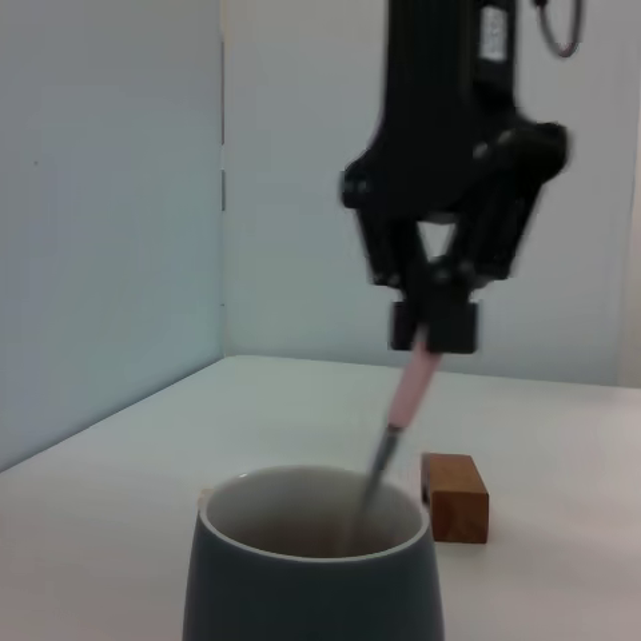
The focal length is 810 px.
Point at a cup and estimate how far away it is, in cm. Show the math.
Pixel: (289, 566)
Endpoints: (191, 553), (434, 553)
Span in the image = 434 - 191 = 243 px
Real span ≈ 7.7 cm
Depth = focal length * real span / span in the image = 810 * 7.7 / 243 = 25.7 cm
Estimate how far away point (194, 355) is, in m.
0.819
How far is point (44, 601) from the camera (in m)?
0.391
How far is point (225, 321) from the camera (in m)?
0.888
